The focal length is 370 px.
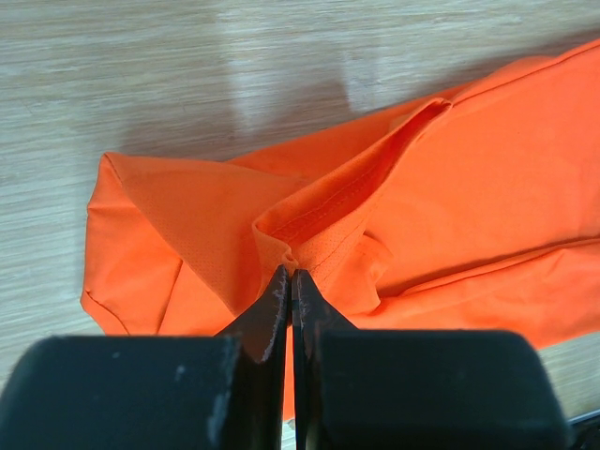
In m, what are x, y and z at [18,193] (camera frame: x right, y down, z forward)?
(-0.172, -0.020, 0.221)

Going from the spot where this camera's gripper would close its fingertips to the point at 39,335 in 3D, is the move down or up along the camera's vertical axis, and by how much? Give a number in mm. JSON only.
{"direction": "down", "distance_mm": 59}

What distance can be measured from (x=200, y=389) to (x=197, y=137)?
0.22m

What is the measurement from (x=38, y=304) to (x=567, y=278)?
476mm

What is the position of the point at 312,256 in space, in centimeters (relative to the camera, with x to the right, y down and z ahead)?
(0.5, 1.3, 16.0)

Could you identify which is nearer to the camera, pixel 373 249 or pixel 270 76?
pixel 270 76

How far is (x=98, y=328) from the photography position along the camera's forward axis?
0.27 metres

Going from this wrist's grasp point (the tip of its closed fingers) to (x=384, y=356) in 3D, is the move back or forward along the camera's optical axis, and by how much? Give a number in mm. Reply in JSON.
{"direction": "back", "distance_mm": 116}

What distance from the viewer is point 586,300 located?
396mm

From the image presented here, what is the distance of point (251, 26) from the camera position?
0.715ft

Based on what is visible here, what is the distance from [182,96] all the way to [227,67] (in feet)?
0.11

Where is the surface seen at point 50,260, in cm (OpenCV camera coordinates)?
(-16.6, 2.2, 24.1)

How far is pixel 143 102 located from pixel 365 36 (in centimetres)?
14.5

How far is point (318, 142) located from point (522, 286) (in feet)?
0.88

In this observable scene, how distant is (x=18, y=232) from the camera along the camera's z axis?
0.23 metres

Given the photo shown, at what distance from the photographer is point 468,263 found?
0.33 meters

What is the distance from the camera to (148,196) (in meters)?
0.20

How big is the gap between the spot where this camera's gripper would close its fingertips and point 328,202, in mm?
65

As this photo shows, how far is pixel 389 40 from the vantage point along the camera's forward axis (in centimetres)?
24.1

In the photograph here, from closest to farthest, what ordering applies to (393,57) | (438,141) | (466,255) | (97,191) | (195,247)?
(195,247) → (97,191) → (393,57) → (438,141) → (466,255)

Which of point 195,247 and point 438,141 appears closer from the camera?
point 195,247

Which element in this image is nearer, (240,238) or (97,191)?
(240,238)

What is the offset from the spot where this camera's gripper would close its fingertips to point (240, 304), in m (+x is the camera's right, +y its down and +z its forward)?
(-0.026, 0.019, 0.030)

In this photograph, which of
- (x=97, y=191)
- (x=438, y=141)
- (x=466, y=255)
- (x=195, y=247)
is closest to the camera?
(x=195, y=247)

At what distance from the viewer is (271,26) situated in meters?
0.22

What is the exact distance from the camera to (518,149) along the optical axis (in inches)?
11.79
